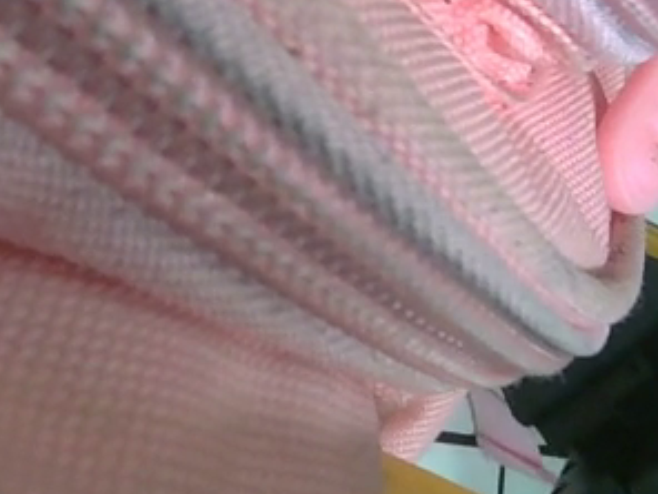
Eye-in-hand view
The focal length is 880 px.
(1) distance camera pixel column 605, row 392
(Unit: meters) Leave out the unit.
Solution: 0.238
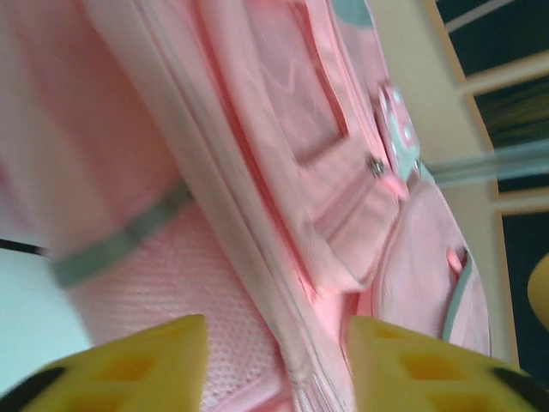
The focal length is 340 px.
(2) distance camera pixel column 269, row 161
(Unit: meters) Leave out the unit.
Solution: 0.118
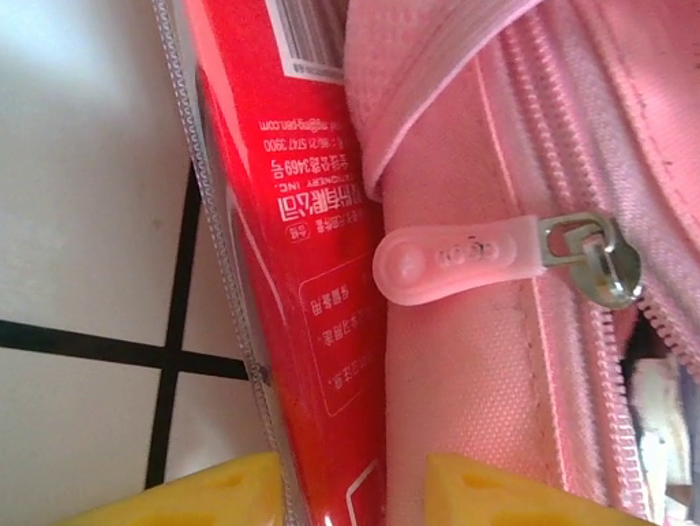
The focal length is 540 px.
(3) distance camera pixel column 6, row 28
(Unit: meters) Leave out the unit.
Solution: 0.086
